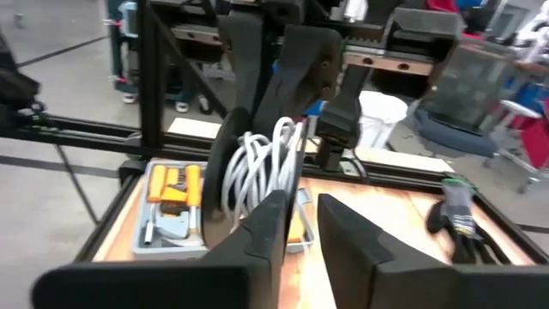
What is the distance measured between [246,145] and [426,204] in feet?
1.908

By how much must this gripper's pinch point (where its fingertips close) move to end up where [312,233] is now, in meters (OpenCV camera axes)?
(0.045, 0.097, 0.307)

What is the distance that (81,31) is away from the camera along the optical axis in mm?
3604

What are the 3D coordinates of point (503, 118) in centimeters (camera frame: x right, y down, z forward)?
(160.1, -26.1, 193.5)

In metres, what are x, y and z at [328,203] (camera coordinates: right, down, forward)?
(0.018, 0.016, 0.093)

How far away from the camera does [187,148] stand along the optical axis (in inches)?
21.91

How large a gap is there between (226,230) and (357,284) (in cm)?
7.0

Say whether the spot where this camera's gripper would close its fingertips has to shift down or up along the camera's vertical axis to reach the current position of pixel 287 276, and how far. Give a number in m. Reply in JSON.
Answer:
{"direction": "down", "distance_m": 0.145}

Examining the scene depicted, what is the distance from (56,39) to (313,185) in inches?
155.81

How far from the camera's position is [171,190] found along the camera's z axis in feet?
1.426

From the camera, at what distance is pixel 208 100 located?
1.605 ft

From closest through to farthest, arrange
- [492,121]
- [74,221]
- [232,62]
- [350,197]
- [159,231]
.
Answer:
[232,62], [159,231], [350,197], [74,221], [492,121]

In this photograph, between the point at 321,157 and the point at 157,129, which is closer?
the point at 157,129

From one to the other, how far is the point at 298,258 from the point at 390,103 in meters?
1.589

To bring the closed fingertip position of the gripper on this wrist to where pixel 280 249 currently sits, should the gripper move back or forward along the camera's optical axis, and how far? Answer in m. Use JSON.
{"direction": "back", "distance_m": 0.026}

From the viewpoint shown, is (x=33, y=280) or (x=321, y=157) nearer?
(x=321, y=157)

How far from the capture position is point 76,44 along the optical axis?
3.178 m

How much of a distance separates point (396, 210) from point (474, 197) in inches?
9.32

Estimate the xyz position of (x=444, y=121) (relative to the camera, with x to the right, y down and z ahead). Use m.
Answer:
(1.202, -0.245, 1.962)

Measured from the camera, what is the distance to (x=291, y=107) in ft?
0.501

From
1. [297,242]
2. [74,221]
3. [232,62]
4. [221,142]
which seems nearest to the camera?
[221,142]

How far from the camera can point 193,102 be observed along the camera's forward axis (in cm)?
242.8

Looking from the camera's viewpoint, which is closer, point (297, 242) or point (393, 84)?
point (393, 84)

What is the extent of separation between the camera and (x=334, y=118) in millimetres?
522

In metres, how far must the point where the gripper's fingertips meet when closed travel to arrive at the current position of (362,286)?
0.046

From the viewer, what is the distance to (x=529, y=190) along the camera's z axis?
2468mm

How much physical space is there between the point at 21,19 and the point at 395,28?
4.958 metres
